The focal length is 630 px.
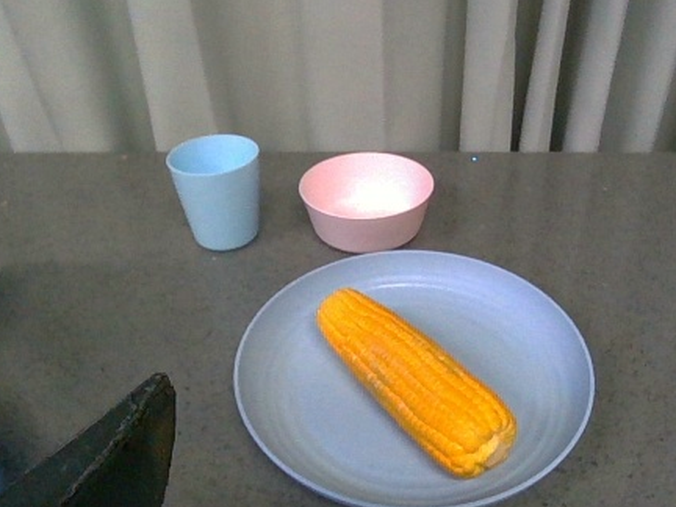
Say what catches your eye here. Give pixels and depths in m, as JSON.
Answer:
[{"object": "corn", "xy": [413, 381], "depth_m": 0.351}, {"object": "plate", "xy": [535, 335], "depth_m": 0.419}, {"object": "curtain", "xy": [381, 5], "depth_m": 0.596}]

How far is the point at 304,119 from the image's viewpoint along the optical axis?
71.0 centimetres

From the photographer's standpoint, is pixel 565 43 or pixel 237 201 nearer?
pixel 237 201

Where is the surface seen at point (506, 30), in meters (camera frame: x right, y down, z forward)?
(0.165, -0.219, 0.600)

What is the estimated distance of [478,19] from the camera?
60.7cm

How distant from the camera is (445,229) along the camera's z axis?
1.852 ft

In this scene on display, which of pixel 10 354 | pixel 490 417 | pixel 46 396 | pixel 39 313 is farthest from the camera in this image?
pixel 39 313

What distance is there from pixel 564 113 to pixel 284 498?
1.717ft

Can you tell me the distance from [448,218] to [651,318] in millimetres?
201

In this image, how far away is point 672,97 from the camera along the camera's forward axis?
664 millimetres

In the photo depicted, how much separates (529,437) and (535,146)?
1.362 feet

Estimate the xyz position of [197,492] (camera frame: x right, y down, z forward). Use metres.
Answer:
(-0.078, 0.133, 0.353)

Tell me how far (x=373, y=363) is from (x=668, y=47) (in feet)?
1.596

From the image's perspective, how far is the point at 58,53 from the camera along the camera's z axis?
673 millimetres

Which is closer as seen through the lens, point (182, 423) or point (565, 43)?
point (182, 423)

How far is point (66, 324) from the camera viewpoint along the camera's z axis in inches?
18.97

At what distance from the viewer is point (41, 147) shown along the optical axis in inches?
29.65

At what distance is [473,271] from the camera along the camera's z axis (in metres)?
0.462
